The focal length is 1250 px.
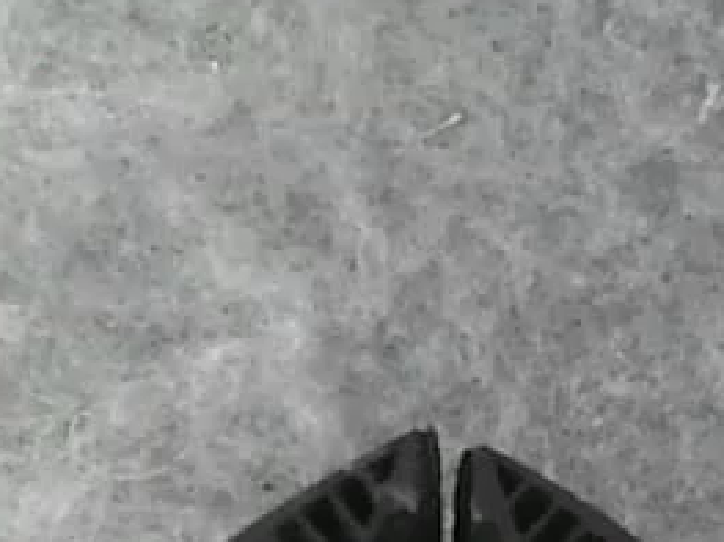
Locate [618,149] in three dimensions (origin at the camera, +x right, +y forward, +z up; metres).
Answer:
(0.028, 0.134, 0.013)

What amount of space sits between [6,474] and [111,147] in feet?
0.121

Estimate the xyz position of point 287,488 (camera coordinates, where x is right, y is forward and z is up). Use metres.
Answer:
(-0.008, 0.136, -0.023)

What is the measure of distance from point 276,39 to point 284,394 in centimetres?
3.9

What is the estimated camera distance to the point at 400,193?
137mm

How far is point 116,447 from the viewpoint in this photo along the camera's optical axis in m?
0.139

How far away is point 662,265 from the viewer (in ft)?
0.436

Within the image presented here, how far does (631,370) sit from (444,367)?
20mm

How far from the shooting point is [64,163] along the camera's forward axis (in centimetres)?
14.2

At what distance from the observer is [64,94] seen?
14.2 cm

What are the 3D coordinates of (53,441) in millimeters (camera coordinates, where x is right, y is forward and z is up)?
(-33, 140, -18)

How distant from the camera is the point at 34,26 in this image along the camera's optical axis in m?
0.143

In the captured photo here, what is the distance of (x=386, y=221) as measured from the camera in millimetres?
137

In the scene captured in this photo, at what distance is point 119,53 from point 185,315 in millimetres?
30

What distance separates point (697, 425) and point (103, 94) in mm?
74

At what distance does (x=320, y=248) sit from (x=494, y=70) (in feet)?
0.090

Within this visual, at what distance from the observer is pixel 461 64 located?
137 millimetres

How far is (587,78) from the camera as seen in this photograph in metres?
0.135
